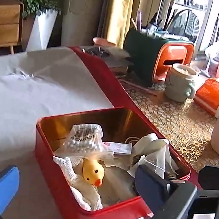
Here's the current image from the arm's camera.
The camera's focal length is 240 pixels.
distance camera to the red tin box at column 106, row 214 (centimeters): 24.2
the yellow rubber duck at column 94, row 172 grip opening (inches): 1.1
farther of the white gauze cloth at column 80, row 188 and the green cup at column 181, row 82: green cup
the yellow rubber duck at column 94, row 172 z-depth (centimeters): 28.1
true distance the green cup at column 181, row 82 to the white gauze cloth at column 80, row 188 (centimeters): 42.3
